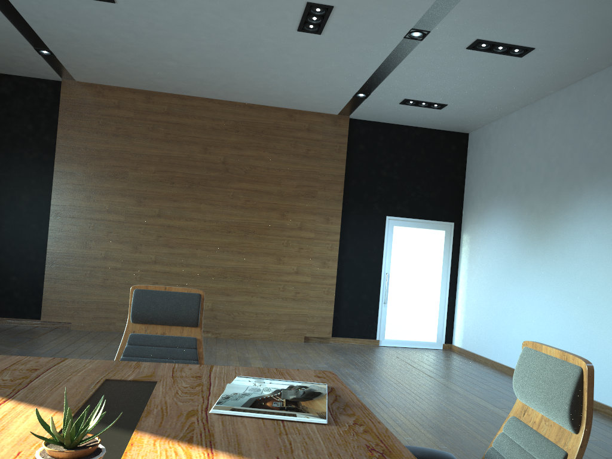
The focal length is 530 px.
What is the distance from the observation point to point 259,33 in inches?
224

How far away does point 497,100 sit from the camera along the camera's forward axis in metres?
7.24

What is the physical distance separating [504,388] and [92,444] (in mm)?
5911

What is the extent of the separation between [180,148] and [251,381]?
6609 millimetres

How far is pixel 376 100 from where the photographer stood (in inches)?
302

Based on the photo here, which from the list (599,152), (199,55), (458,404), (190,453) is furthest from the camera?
(199,55)

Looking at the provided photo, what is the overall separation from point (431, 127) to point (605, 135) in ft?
11.2

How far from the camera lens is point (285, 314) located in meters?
8.45

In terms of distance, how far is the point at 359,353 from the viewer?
25.9ft

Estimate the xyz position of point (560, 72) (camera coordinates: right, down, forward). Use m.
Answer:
(2.93, -2.09, 6.09)

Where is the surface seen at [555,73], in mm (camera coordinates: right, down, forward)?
(2890, -2087, 6133)

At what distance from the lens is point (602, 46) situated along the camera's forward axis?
17.5 ft

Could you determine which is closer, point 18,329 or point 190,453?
point 190,453

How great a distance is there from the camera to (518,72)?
6.17 meters

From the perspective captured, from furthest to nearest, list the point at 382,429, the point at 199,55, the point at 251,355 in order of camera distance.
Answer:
the point at 251,355, the point at 199,55, the point at 382,429

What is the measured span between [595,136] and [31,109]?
25.2 ft

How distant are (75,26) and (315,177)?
3.99m

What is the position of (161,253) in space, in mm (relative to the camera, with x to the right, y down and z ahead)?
(-2228, -13, 8139)

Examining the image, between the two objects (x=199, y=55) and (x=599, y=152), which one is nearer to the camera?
(x=599, y=152)

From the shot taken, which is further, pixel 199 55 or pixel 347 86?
pixel 347 86

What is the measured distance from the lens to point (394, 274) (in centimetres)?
888

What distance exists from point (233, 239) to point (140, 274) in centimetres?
151

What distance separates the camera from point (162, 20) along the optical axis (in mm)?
5574
